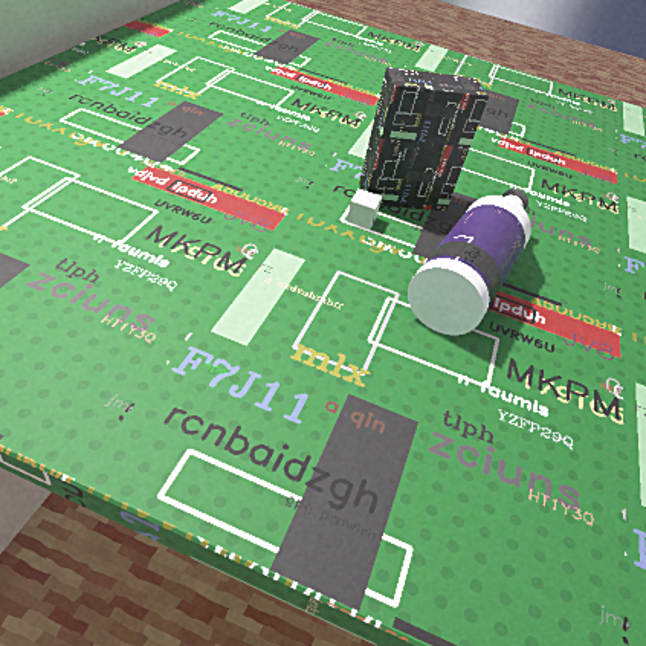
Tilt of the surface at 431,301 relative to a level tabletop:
90°
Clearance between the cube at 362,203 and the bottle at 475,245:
0.08 m
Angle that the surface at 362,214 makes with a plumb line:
1°
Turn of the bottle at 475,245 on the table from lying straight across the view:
59°
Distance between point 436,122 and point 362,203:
0.11 m
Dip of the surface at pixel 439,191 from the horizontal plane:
90°
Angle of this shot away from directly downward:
45°
